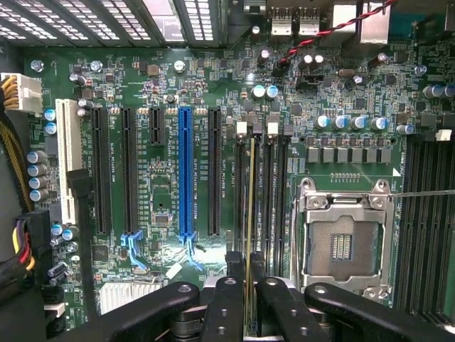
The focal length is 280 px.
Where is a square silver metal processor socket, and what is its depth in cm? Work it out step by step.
Position in the image: (348, 226)
Endpoints: (304, 237), (391, 240)
Size in the image = sqrt((391 - 304)**2 + (240 - 237)**2) = 87 px
True size ~ 6.7 cm
Distance = focal length * true size / size in the image = 280 * 6.7 / 87 = 21.6 cm
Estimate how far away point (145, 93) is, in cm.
20.1
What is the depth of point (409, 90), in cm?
20.1
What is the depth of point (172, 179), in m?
0.208
